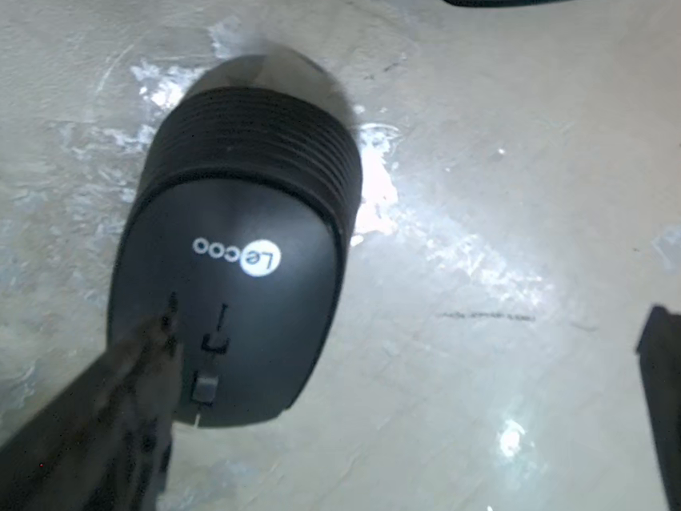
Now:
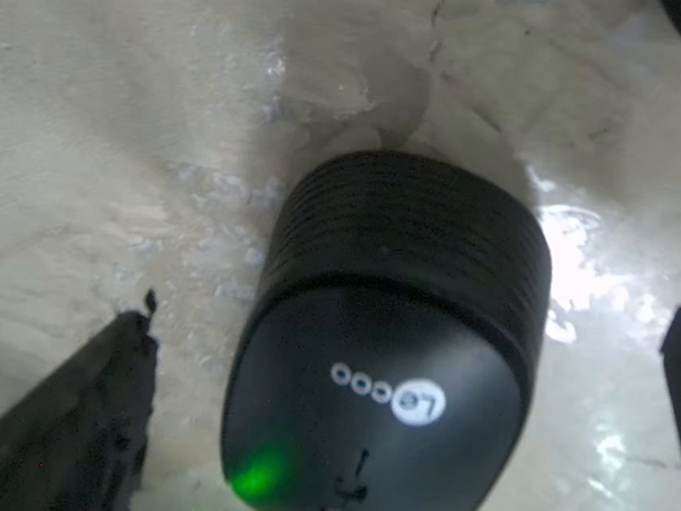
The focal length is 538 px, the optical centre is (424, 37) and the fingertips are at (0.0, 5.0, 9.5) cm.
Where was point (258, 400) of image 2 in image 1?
[135, 281]
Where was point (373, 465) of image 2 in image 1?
[231, 316]
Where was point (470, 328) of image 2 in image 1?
[295, 199]
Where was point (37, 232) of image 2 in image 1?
out of view
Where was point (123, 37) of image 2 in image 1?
[5, 18]
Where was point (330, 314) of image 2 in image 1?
[190, 201]
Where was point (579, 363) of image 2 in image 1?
[395, 245]
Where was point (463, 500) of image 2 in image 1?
[306, 347]
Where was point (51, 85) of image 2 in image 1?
out of view
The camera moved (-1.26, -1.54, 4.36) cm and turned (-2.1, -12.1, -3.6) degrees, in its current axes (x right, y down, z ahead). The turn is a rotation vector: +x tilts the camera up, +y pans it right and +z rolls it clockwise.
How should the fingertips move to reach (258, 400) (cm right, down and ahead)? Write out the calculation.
Same point in image 1: (135, 281)
Lens distortion: small
Without the rotation = (135, 281) rotated by (2.1, 12.1, 3.6) degrees = (259, 225)
Disparity in y = 225 - 400 = -175 px
Pixels from centre = 225 - 37 = 188 px
Depth = (focal length · move down - pixels from centre · move ahead) / disparity = (538 · (-1.54) - 188 · 4.36) / (-175) = (-828.52 - 819.68) / (-175) = -1648.2 / (-175) = 9.4 cm
Right of the camera ≈ -2.9 cm
Down from the camera ≈ 6.0 cm
From the fingertips = (right, down, depth) - fingertips = (-2.9, 6.0, 9.4) - (0.0, 5.0, 9.5) = (-2.9, 1.0, -0.1) cm
Between the fingers? maybe
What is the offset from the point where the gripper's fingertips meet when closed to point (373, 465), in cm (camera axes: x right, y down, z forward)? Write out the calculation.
Same point in image 1: (231, 316)
Lens distortion: small
Without the rotation = (231, 316) rotated by (2.1, 12.1, 3.6) degrees = (339, 269)
Disparity in y = 269 - 465 = -196 px
Pixels from centre = 269 - 37 = 232 px
Depth = (focal length · move down - pixels from centre · move ahead) / disparity = (538 · (-1.54) - 232 · 4.36) / (-196) = (-828.52 - 1011.52) / (-196) = -1840.04 / (-196) = 9.4 cm
Right of the camera ≈ -0.9 cm
Down from the camera ≈ 7.0 cm
From the fingertips = (right, down, depth) - fingertips = (-0.9, 7.0, 9.4) - (0.0, 5.0, 9.5) = (-0.9, 2.0, -0.1) cm
Between the fingers? maybe
